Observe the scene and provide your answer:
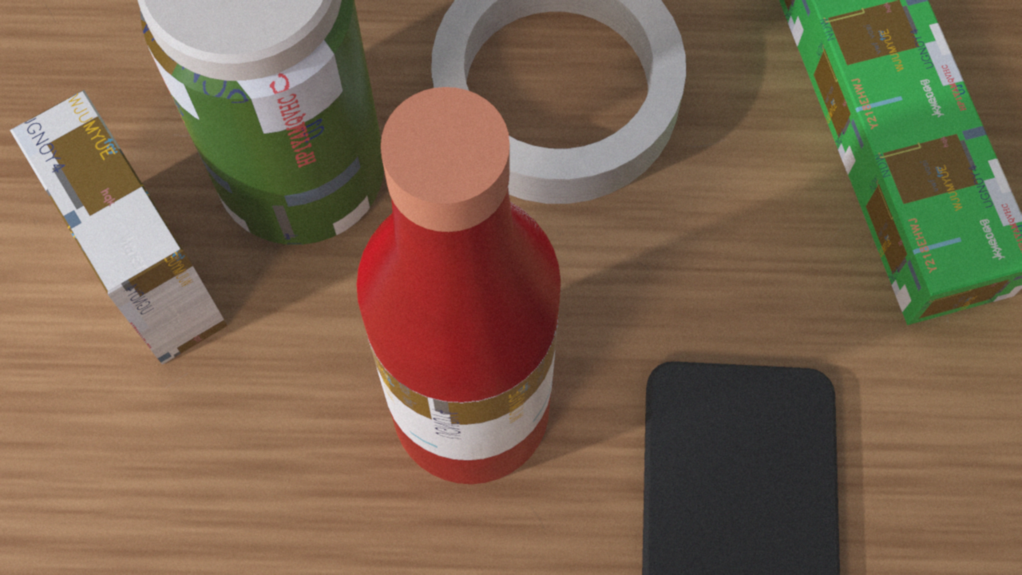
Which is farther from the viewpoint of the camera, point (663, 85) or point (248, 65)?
point (663, 85)

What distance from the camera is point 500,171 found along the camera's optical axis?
33.3cm

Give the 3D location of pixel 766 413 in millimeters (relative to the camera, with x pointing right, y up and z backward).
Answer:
(96, -47, -543)

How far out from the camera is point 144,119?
59.4 cm

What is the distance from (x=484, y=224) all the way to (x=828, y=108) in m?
0.28

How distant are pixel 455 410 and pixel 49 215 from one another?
22.7cm

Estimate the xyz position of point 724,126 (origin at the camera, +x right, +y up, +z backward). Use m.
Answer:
(0.088, 0.066, -0.593)

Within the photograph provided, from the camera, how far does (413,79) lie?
0.60 meters

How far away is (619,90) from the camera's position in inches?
23.58

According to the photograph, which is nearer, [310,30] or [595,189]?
[310,30]

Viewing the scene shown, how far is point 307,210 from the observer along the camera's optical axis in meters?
0.54

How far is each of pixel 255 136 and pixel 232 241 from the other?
0.347ft

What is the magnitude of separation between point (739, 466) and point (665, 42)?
172 mm

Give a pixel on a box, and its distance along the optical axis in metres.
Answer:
(118, 227), 0.489 metres

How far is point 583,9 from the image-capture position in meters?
0.61

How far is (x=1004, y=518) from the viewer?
21.16 inches

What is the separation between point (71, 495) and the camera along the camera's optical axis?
0.54m

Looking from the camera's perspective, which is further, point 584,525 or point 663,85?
point 663,85
